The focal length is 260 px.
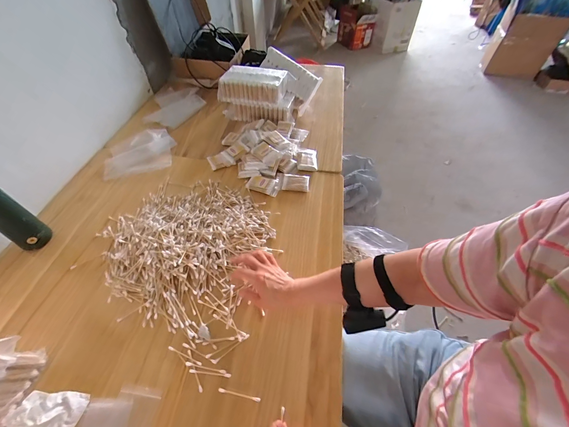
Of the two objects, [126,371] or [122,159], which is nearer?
[126,371]

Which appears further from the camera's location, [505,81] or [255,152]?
[505,81]

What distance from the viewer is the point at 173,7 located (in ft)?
3.701

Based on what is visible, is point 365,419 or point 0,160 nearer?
point 365,419

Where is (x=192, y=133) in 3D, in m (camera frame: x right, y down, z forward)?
(-0.330, -0.288, 0.916)

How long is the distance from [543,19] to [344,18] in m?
1.424

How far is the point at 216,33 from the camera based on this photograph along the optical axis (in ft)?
3.722

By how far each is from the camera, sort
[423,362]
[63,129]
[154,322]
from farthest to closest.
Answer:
[63,129]
[154,322]
[423,362]

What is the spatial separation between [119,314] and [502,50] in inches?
110.84

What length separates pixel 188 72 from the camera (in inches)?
43.95

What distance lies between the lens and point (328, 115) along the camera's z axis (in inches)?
41.37

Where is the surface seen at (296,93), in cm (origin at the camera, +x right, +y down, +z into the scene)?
(4.9, -46.9, 100.1)

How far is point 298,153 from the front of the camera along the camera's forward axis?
0.849 metres

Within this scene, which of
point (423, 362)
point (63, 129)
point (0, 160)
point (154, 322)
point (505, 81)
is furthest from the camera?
point (505, 81)

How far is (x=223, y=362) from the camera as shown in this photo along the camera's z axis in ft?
1.577

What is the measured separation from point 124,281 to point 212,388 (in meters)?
0.305

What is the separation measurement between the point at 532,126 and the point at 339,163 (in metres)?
1.803

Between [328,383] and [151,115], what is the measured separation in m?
1.072

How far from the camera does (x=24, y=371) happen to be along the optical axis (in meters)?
0.454

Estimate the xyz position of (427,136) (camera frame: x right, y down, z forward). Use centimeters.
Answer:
(101.7, -55.1, 182.3)

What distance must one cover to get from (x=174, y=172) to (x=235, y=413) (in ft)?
2.121

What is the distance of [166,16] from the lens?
3.634 ft

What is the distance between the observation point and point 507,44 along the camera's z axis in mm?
1868
